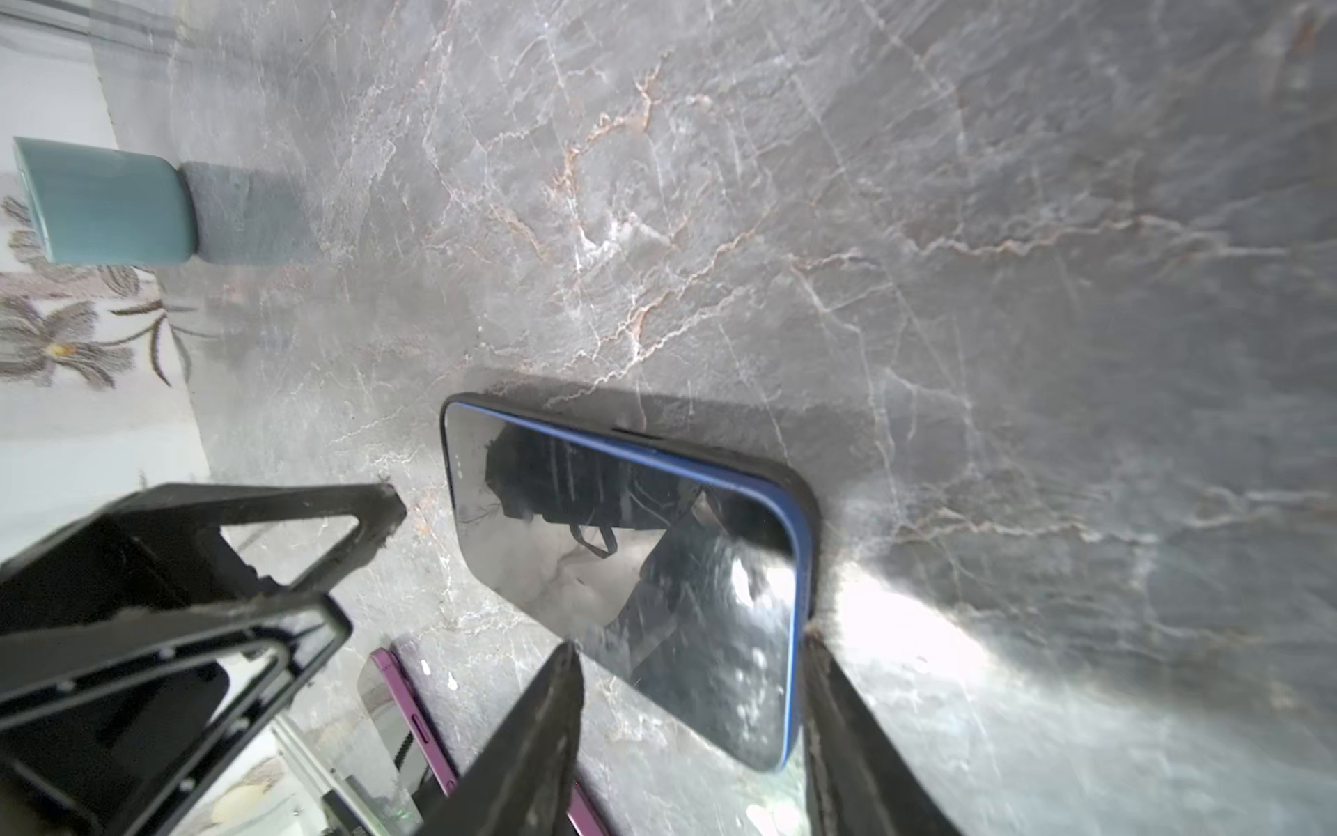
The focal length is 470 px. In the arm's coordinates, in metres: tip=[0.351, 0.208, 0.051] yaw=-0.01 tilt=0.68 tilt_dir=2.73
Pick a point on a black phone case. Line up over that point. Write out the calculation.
Black phone case: at (812, 521)
Where the gripper would land: (743, 603)
Offset right in the picture ≈ 0.012 m
Offset up in the picture ≈ 0.019 m
Picture right, in the arm's axes = (cos(yaw), sin(yaw)) = (cos(-0.01), sin(-0.01)) = (1.000, -0.010)
Picture up, in the arm's axes = (-sin(yaw), cos(yaw)) = (0.010, 1.000)
Move = offset right × picture right + offset up × picture up = 0.012 × (1.000, -0.010) + 0.019 × (0.010, 1.000) = (0.012, 0.019) m
New position = tip + move = (0.351, 0.208) + (0.012, 0.019) = (0.363, 0.227) m
Distance to move = √(0.012² + 0.019²) = 0.022 m
Lined up before moving (within 0.02 m)? 0.022 ≥ 0.02, so no
